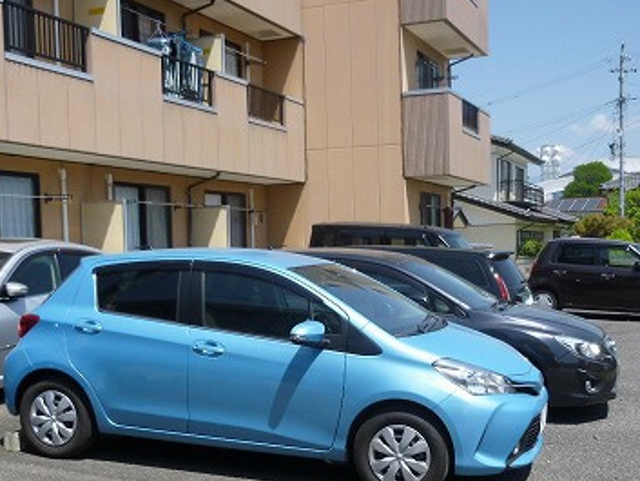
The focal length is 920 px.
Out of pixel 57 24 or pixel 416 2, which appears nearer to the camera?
pixel 57 24

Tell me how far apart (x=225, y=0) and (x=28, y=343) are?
512 inches

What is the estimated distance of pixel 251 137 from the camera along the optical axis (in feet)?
63.9

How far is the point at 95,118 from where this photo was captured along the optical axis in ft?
47.7

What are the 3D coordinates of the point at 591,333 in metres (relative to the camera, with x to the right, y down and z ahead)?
(2.72, 0.92, 9.09)

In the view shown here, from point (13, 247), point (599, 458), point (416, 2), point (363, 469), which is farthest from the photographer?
point (416, 2)

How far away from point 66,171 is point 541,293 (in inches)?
417

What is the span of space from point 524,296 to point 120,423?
21.8 ft

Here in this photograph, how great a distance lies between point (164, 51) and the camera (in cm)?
1676

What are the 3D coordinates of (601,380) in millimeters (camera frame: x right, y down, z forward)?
(2703, 1341, 8704)

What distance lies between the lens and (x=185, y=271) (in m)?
6.82

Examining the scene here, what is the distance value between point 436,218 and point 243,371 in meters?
19.5

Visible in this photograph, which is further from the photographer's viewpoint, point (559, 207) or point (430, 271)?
point (559, 207)

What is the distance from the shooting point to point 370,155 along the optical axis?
72.3ft

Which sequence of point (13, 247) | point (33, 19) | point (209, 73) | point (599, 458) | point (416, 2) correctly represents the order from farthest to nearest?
point (416, 2)
point (209, 73)
point (33, 19)
point (13, 247)
point (599, 458)

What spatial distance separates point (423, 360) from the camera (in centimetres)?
601

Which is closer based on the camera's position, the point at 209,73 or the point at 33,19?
the point at 33,19

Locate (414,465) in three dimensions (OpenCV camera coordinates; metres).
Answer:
(0.61, 1.47, 5.91)

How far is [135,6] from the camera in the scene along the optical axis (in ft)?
58.2

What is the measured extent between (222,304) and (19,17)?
9.05 m

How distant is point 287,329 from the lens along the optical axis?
6.37 m

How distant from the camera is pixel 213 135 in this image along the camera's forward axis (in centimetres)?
1792

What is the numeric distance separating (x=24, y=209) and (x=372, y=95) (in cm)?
980
